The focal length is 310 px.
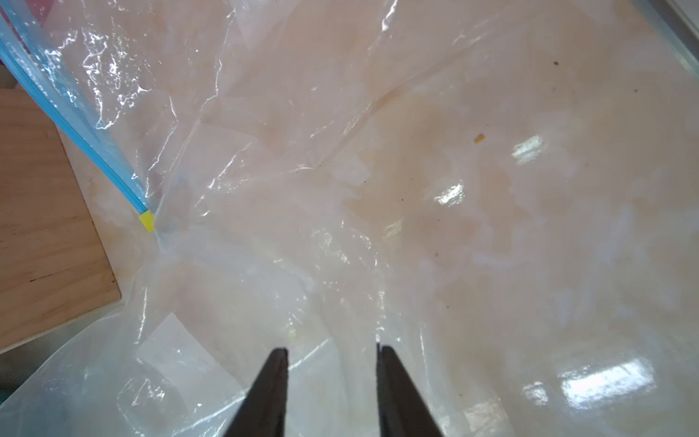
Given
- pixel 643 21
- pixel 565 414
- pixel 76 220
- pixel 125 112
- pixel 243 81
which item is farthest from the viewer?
pixel 76 220

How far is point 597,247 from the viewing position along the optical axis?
0.137 meters

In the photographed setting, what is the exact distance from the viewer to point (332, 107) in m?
0.167

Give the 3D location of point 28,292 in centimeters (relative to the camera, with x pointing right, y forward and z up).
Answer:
(-23.2, 21.6, -5.0)

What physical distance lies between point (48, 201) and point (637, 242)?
1.244 feet

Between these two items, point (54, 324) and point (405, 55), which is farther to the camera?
point (54, 324)

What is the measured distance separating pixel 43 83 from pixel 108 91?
94 mm

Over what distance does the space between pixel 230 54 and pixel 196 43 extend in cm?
3.1

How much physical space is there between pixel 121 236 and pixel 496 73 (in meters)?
0.291

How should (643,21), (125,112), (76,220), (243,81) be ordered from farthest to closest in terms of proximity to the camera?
(76,220)
(125,112)
(243,81)
(643,21)

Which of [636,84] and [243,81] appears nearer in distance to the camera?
[636,84]

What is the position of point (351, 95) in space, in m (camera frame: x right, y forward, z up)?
(0.001, 0.162, 0.061)

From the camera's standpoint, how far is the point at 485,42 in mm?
136

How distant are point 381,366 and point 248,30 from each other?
7.13 inches

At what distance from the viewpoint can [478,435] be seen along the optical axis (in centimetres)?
16.9

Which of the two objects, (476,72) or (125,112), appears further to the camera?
(125,112)

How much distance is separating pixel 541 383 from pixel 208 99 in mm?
233

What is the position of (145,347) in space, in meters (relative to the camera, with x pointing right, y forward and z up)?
(-0.173, 0.262, -0.100)

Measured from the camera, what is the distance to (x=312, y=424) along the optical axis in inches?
8.18

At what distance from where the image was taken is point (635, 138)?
12.6cm

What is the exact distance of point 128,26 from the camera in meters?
0.214

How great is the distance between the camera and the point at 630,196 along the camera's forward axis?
13.0 cm

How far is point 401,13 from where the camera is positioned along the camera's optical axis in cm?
14.6
